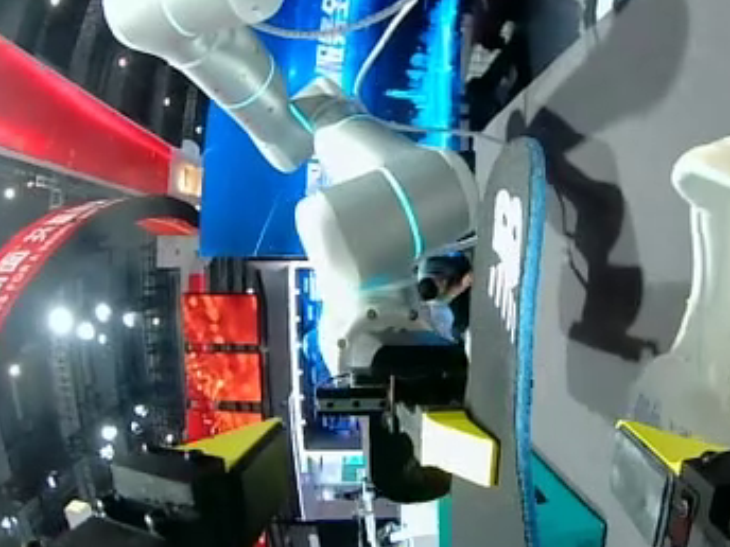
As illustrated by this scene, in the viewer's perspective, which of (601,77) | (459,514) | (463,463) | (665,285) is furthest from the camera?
(601,77)

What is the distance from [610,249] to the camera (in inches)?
17.34

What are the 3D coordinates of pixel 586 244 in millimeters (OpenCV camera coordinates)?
(265, -35, 494)

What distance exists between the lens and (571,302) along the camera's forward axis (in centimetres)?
53.9

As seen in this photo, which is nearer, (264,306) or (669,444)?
(669,444)

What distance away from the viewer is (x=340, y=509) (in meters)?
6.025

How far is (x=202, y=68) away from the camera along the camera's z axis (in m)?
0.504

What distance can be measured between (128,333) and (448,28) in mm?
5971

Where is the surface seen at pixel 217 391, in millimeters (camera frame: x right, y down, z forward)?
(-2326, 1762, 6507)

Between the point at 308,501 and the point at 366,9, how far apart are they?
622.9 centimetres

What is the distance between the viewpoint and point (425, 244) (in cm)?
42.9

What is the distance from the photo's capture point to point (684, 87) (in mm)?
294

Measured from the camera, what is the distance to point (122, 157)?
5239mm

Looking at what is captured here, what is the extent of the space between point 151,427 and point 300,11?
640.1cm

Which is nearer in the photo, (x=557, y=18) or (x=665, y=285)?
(x=665, y=285)

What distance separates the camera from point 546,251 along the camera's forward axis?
622 mm

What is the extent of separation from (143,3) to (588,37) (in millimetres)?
506

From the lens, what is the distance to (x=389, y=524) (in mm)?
5475

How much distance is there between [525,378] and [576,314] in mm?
435

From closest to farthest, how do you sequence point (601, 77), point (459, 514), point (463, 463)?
point (463, 463) → point (459, 514) → point (601, 77)

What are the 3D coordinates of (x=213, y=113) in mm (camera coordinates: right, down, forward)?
(-869, -852, 2271)

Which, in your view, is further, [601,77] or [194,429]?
[194,429]

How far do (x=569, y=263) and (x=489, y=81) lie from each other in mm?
3027
